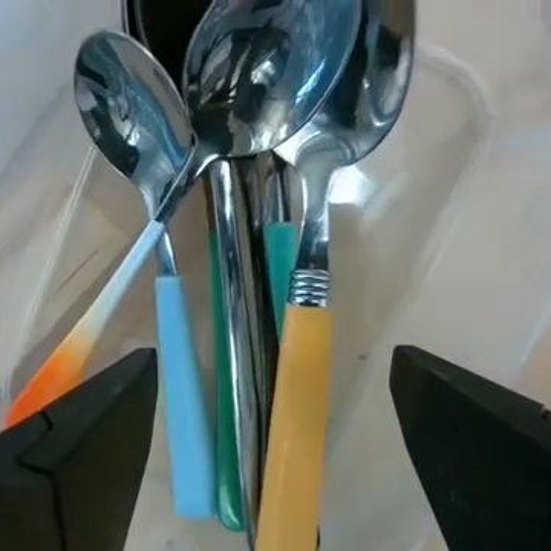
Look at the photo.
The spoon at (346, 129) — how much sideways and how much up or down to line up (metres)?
0.02 to the right, then 0.05 up

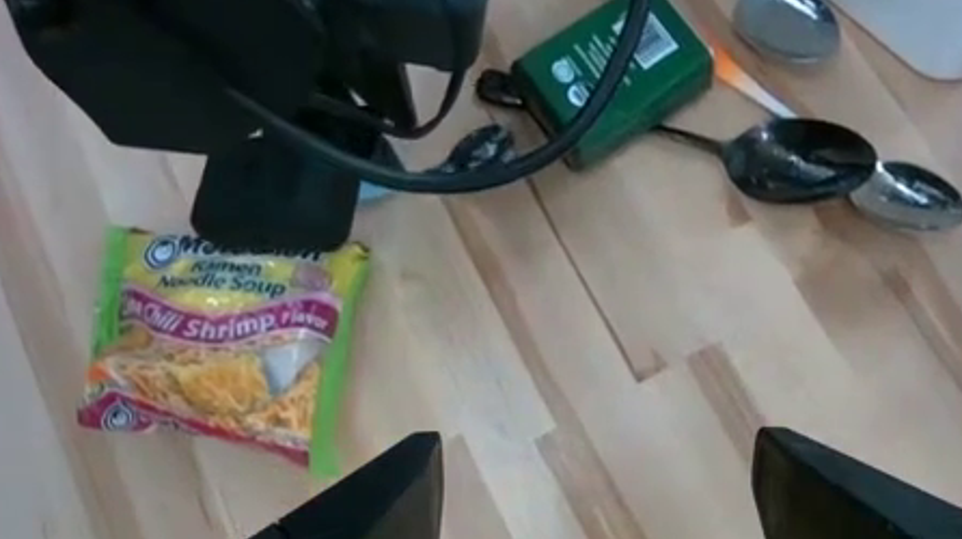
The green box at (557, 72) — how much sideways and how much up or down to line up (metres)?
0.01 to the left, then 0.06 up

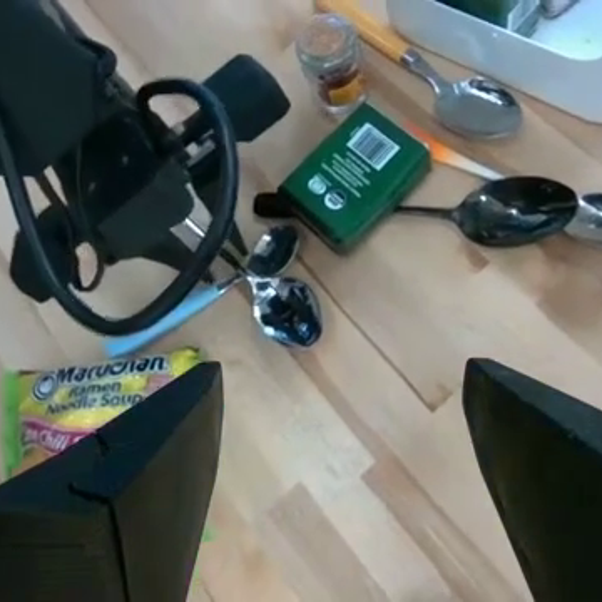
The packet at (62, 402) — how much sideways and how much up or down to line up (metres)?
0.16 to the left, then 0.13 down

